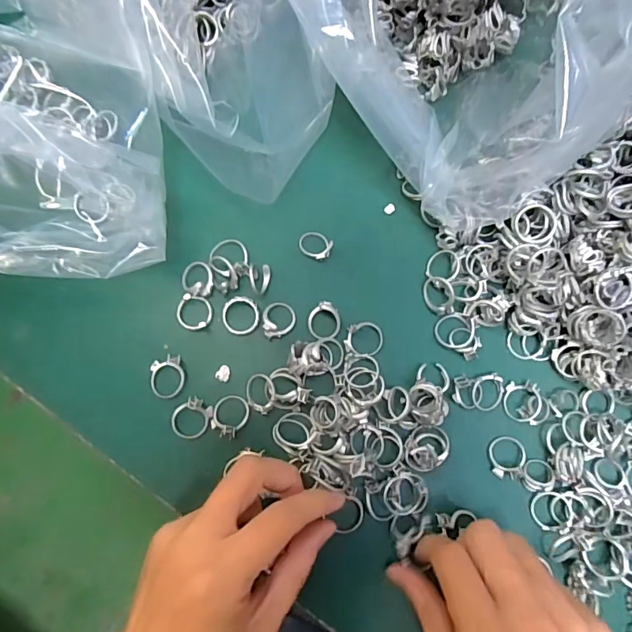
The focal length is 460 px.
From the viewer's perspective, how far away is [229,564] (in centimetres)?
18.4

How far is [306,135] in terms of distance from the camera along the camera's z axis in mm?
278

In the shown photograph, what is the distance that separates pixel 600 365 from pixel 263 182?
216 mm

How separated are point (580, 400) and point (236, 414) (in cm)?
20.3

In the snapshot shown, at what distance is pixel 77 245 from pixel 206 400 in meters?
0.110

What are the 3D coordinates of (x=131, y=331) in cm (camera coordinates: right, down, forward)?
(-10.9, 0.9, 27.3)

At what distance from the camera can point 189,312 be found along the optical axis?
276 millimetres

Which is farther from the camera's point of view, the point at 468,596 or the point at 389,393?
the point at 389,393

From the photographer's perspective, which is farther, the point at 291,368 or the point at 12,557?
the point at 12,557

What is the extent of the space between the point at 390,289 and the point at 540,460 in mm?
133

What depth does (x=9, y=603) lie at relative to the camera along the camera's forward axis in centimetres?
88.4

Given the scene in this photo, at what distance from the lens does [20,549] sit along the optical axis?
905 mm

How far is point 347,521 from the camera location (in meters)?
0.261

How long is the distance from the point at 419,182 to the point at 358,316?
8.7 centimetres

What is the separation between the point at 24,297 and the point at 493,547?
0.289 metres

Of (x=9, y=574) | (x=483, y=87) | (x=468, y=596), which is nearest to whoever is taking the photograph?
(x=468, y=596)

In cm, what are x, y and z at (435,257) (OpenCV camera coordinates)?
(7.5, -3.7, 28.8)

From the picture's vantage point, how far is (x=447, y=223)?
273mm

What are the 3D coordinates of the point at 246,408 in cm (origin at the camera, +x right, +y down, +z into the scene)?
(-4.0, 5.3, 26.5)

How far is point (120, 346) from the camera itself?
0.893 ft

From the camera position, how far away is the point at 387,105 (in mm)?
253

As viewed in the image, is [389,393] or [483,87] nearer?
[389,393]

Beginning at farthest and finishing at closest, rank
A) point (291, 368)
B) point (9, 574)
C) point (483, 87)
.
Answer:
point (9, 574)
point (483, 87)
point (291, 368)
